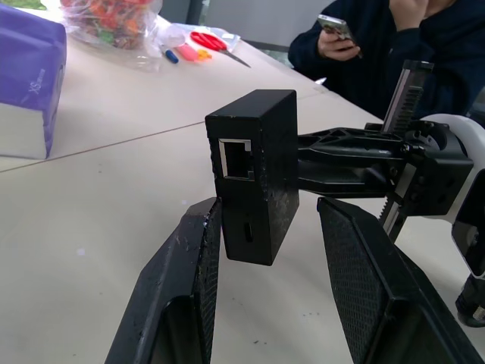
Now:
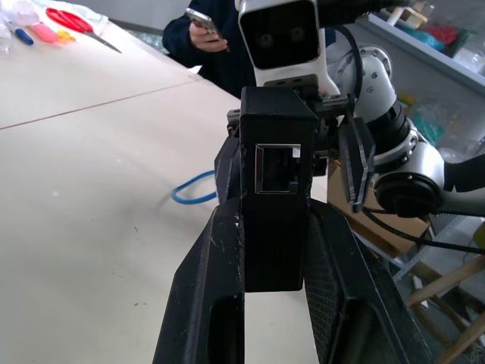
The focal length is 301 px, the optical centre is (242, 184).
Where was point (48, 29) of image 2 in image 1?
[190, 49]
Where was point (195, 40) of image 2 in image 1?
[325, 48]
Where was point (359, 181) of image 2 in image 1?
moved
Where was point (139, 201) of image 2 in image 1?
hidden
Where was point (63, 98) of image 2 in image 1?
[197, 110]
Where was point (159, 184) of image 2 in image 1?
hidden
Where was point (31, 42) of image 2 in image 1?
[176, 61]
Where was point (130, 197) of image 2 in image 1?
hidden
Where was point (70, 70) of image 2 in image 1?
[205, 84]
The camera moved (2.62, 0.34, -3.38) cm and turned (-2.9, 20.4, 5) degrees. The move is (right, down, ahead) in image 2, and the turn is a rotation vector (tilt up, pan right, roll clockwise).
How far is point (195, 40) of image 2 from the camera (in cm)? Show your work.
In image 1: (325, 48)
Lens distortion: small
With the camera's turn undone = (325, 48) rotated by (2.9, -20.4, -5) degrees = (204, 31)
Parallax in x = 204 - 195 = 9 px, too small to triangulate
Estimated depth ≈ 78.1 cm
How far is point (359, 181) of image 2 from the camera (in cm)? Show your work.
In image 1: it moved, so can't triangulate
Estimated depth ≈ 13.7 cm
